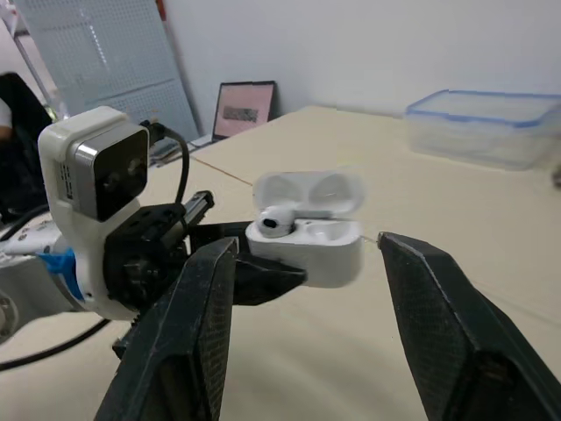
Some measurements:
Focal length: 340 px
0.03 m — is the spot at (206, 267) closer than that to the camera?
No.

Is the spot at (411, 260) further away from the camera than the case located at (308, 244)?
No.

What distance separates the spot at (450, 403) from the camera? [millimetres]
Roughly 64 mm.

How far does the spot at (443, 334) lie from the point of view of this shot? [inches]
Roughly 2.6 in.

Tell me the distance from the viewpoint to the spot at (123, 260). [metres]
Roughly 0.180 m.

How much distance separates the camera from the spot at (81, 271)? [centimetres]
Roughly 18.1 cm.

